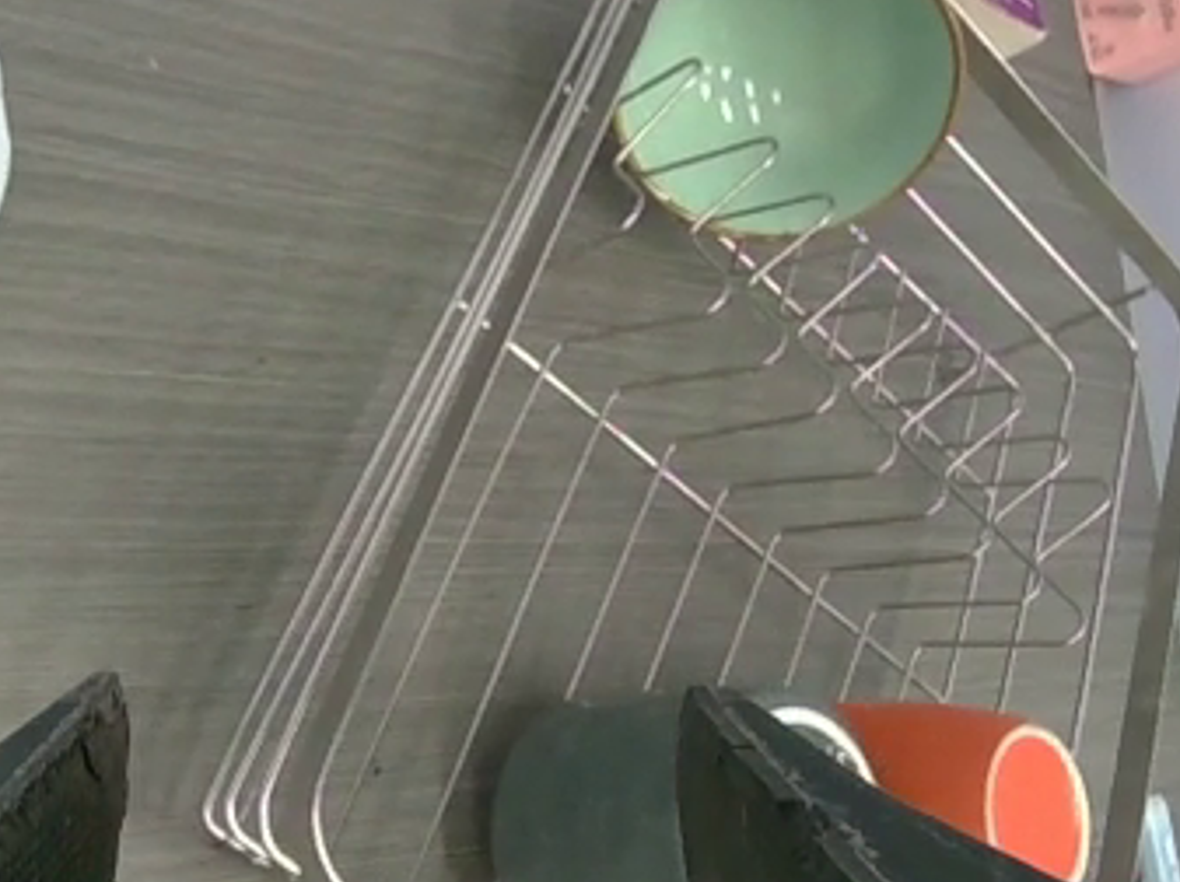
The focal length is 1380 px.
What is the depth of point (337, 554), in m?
0.445
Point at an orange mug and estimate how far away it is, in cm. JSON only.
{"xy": [992, 778], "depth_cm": 41.0}
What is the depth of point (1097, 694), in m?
0.680
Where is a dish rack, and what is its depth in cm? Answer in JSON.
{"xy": [838, 463], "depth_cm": 59.7}
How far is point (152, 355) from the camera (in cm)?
42.1
